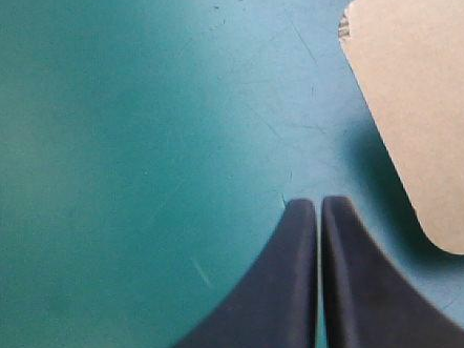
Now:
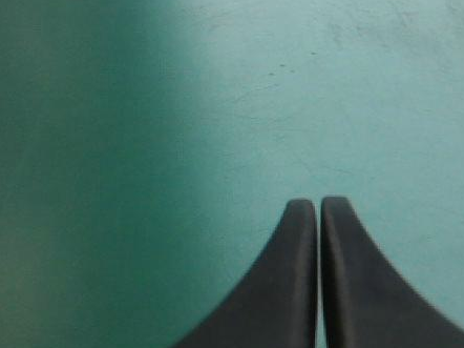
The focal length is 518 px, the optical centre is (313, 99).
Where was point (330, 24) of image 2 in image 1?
out of view
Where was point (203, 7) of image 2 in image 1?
out of view
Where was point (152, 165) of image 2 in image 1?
[100, 151]
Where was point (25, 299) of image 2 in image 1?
[0, 328]
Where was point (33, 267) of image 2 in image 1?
out of view
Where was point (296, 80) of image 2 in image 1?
[246, 12]
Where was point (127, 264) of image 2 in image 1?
[97, 274]
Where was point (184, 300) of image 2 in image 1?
[164, 306]
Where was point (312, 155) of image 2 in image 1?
[276, 111]
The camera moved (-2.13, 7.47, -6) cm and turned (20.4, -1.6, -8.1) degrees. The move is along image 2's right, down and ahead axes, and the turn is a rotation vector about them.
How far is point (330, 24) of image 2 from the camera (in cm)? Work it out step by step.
In image 1: out of view, so can't triangulate
Depth by eye ≈ 45.4 cm
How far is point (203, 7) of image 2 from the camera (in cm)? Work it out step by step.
In image 1: out of view, so can't triangulate
Depth by eye ≈ 47.0 cm
